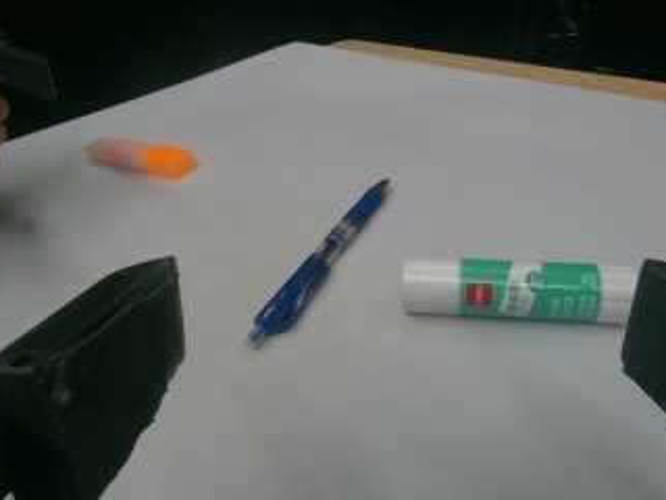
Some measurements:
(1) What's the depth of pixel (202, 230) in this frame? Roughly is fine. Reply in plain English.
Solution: In camera coordinates, pixel (202, 230) has a depth of 300 millimeters.
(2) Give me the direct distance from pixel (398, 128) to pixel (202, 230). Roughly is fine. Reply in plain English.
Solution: Straight-line distance, pixel (398, 128) to pixel (202, 230): 184 millimeters.
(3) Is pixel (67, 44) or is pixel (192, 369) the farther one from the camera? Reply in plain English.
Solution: Of pixel (67, 44) and pixel (192, 369), the camera is farther from pixel (67, 44).
